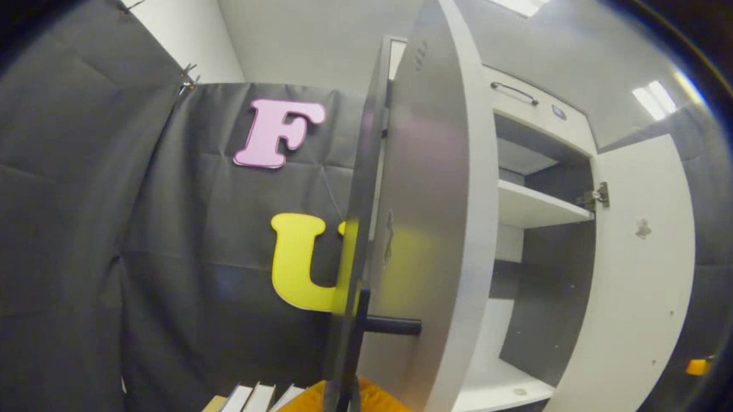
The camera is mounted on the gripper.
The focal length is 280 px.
Please tell me the depth of the spot at column 155, row 158 as seen from the camera. No need to be exact. Tell me briefly. 553 millimeters.
Does the camera see the spot at column 358, row 73 from a shorter distance than the spot at column 324, row 192? (Y/N) N
the spot at column 314, row 148 further than 1000 millimeters from cam
(Y/N) N
The spot at column 292, row 153 closer than 1000 millimeters to the lens? (Y/N) Y
What is the depth value of the spot at column 171, row 274? No need to be exact. Tell me briefly. Somewhere near 503 millimeters.
Estimate how far from the lens the spot at column 303, row 158 is. No need to be exact. Tell me briefly. It's roughly 624 millimeters from the lens.
Give me the direct distance from the spot at column 155, row 158 to the spot at column 292, row 153. No need to be exact. Tell me briefly. Around 383 millimeters.
